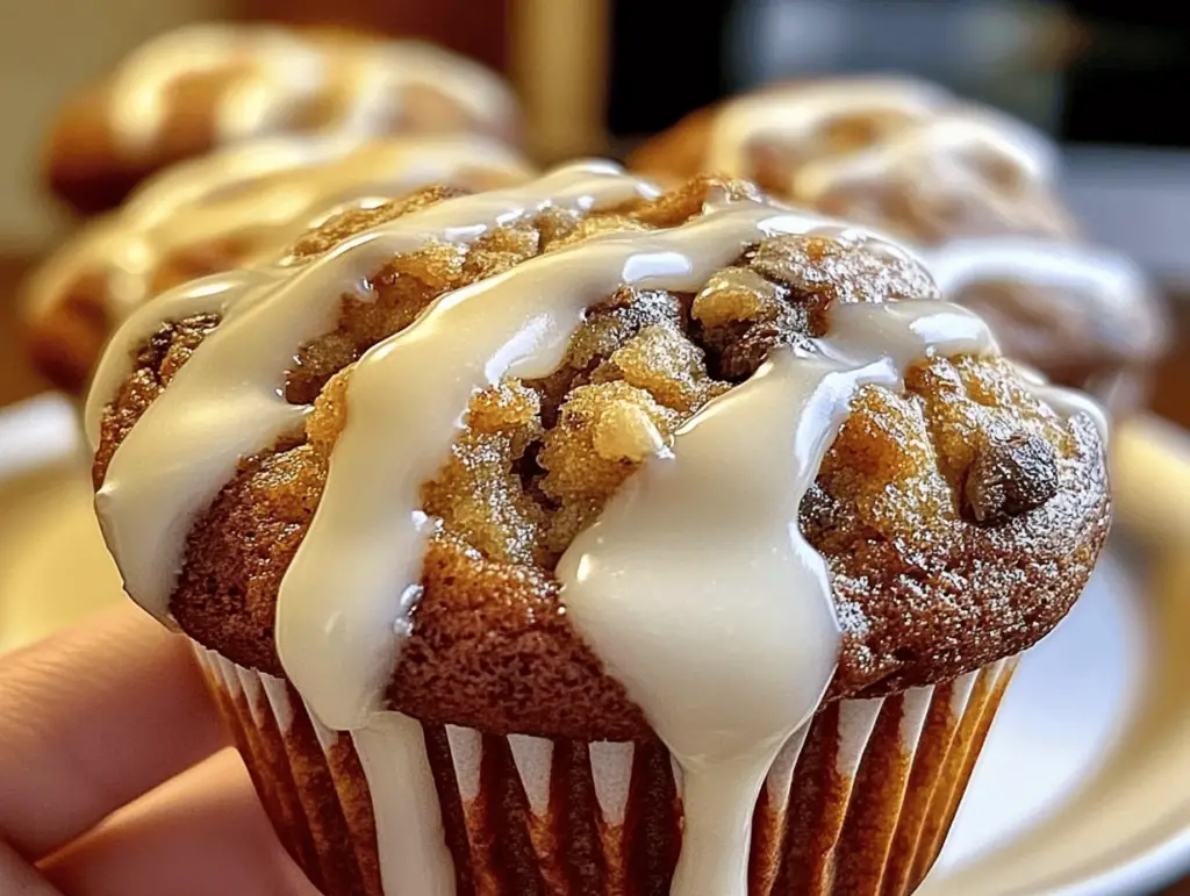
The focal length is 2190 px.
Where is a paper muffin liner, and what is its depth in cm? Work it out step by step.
Location: (616, 798)
Edges: (259, 793), (961, 793)
Size in pixels = 961 - 259 = 702 px
True size ~ 5.6 cm
Depth = focal length * true size / size in pixels = 2190 * 5.6 / 702 = 17.5 cm
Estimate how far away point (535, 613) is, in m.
0.16
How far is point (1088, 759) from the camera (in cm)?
23.3
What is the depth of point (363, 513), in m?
0.16
